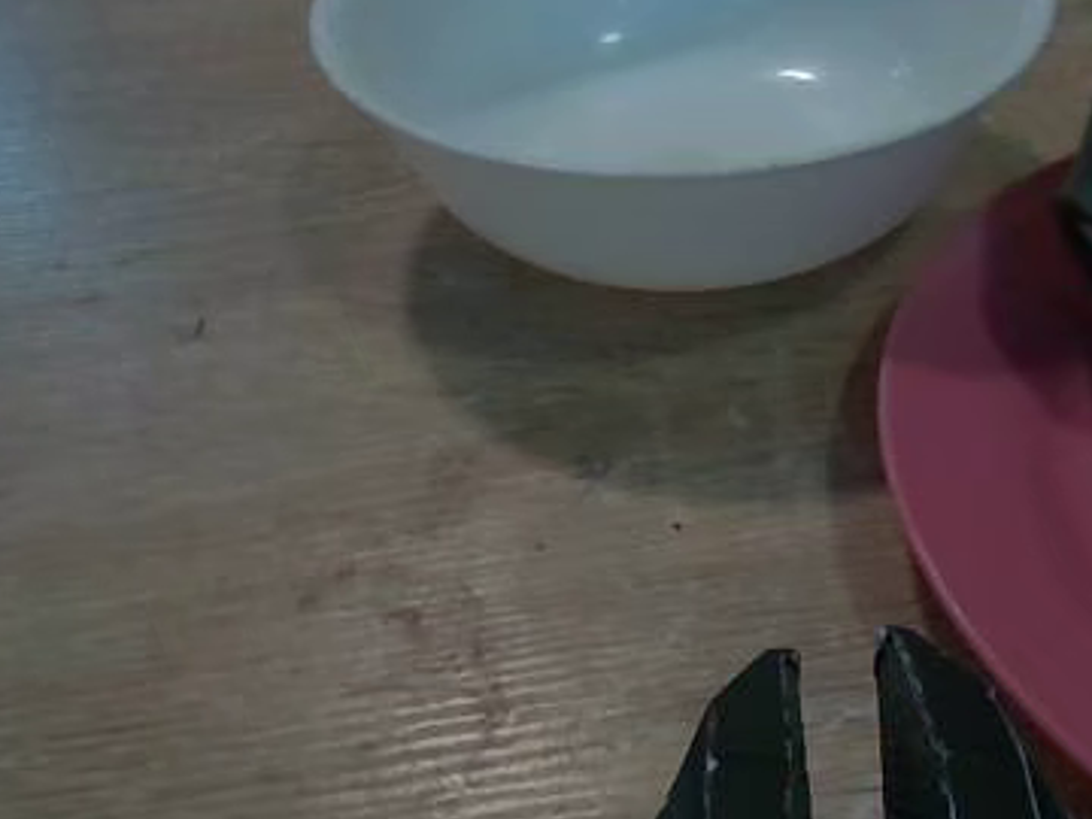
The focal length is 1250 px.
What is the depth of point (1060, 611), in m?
0.184
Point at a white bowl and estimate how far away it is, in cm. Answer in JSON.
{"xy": [684, 65], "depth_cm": 30.8}
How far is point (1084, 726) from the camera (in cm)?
16.9
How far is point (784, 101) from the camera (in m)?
0.299
